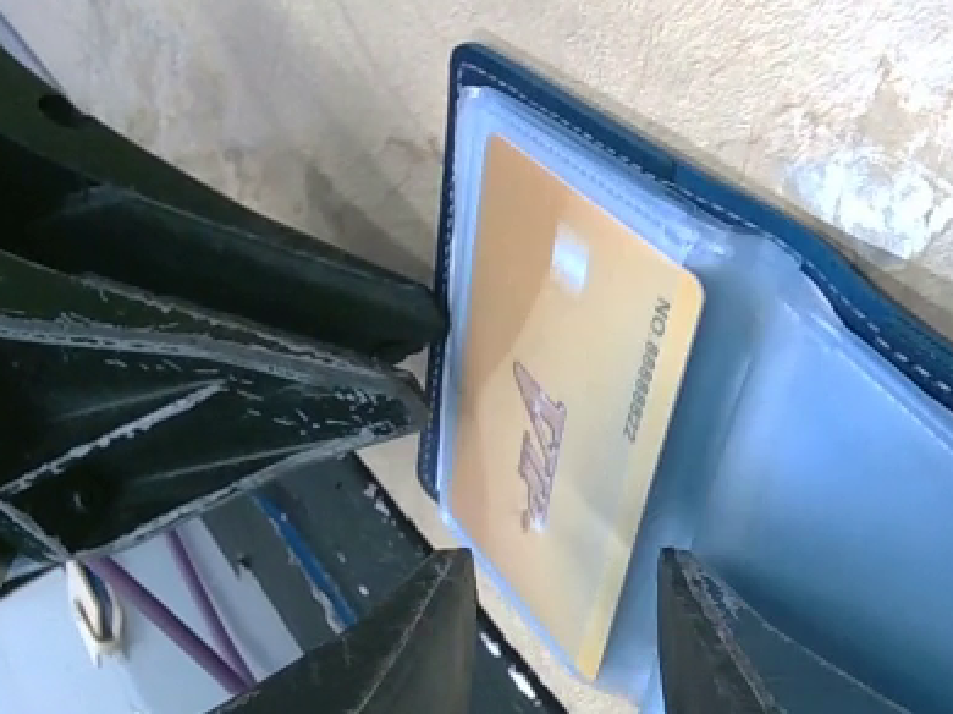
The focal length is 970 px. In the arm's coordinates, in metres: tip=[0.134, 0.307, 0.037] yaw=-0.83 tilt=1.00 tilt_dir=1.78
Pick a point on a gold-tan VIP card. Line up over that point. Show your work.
Gold-tan VIP card: pixel (585, 316)
Where the gripper would land: (620, 546)
Error right in the picture ~ -0.009 m
Error up in the picture ~ 0.036 m
Picture right, in the arm's axes = (cos(yaw), sin(yaw)) = (cos(-0.83), sin(-0.83)) = (0.675, -0.738)
Picture up, in the arm's axes = (-sin(yaw), cos(yaw)) = (0.738, 0.675)
Move = error right * picture right + error up * picture up = -0.009 * (0.675, -0.738) + 0.036 * (0.738, 0.675) = (0.020, 0.031) m
New position = tip + move = (0.134, 0.307) + (0.020, 0.031) = (0.154, 0.338) m
Distance to move = sqrt(0.020**2 + 0.031**2) = 0.037 m
Lined up before moving (within 0.02 m)? 0.037 >= 0.02, so no
